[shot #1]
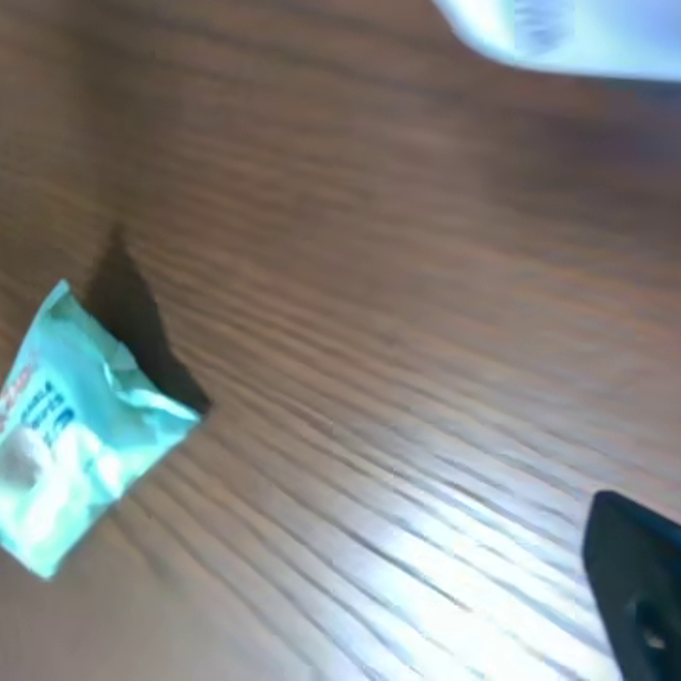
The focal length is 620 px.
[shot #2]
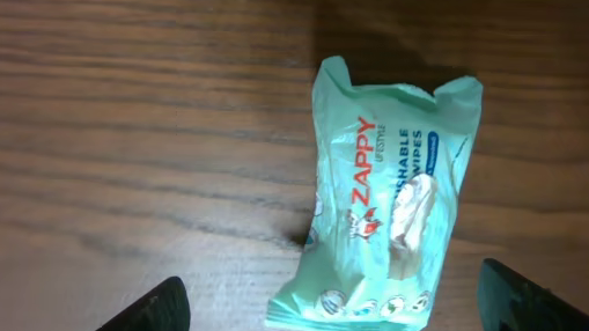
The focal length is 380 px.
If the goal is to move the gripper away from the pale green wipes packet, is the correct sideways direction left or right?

Left

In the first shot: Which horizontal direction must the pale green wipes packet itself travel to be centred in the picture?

Right

